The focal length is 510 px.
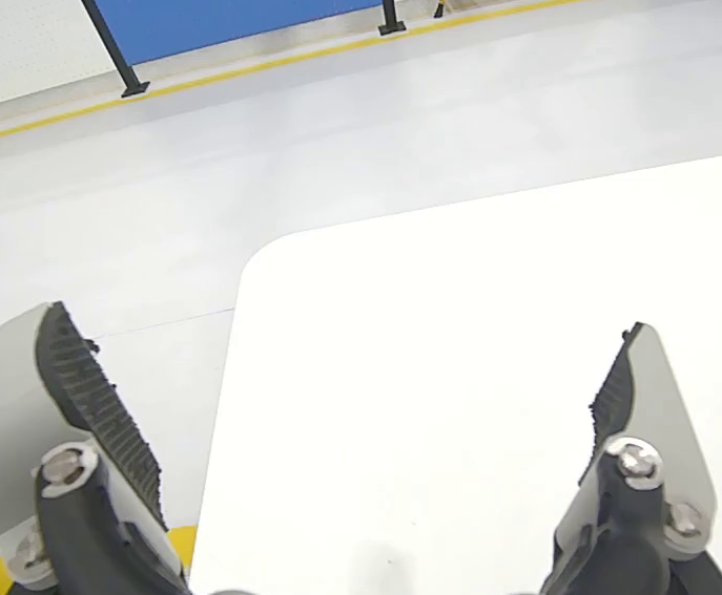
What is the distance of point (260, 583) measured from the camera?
0.24 m

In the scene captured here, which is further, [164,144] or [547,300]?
[164,144]

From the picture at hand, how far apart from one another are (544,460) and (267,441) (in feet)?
0.53

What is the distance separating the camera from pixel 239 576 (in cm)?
25.0

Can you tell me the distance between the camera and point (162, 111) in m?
2.51

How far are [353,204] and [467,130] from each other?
1.789 ft

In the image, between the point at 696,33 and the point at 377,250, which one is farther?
the point at 696,33

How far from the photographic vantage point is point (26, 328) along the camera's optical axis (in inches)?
4.06

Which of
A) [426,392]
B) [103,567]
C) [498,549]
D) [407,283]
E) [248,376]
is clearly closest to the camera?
[103,567]

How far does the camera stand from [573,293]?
346mm

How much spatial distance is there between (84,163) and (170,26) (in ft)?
2.88

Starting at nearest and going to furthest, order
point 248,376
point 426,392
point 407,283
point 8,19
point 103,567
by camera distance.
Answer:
point 103,567, point 426,392, point 248,376, point 407,283, point 8,19

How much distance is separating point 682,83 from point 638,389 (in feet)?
7.18

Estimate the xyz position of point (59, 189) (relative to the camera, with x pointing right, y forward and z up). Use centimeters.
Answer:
(-128.1, 214.6, 46.0)

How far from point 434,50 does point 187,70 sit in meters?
1.37

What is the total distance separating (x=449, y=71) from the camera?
7.257 ft

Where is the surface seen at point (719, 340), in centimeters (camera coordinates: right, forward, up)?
(22.1, 29.8, -2.6)

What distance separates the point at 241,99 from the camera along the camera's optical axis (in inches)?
95.45

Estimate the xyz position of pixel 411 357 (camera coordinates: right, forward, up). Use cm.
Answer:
(3.3, 33.1, -4.0)

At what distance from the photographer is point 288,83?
2.46m

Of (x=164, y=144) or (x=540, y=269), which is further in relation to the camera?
(x=164, y=144)

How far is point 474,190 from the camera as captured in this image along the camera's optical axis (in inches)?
62.70

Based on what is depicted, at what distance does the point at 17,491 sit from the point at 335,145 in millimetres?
1972
